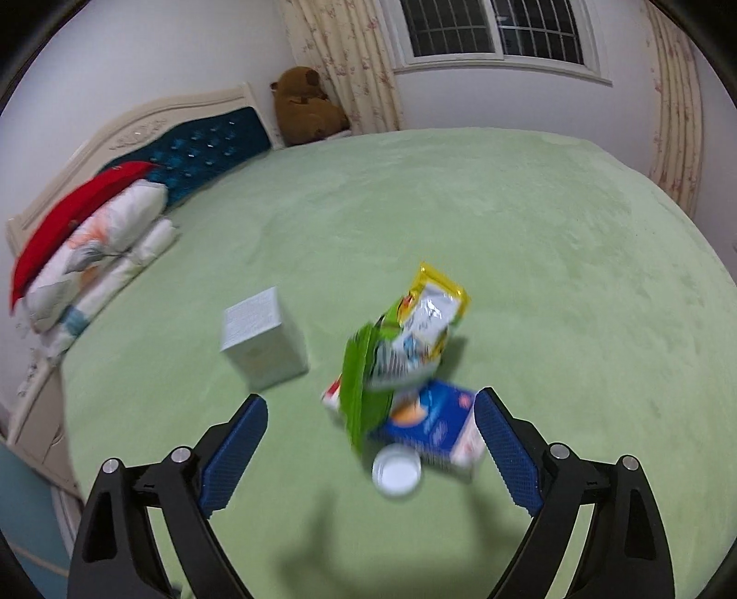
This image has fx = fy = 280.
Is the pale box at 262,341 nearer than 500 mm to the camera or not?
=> Yes
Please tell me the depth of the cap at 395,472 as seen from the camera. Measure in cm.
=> 16.2
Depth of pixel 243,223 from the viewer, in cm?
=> 64.3
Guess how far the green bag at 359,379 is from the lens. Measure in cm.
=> 14.8
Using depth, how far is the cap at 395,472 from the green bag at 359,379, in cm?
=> 7.1
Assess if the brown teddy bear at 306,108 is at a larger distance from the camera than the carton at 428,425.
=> Yes
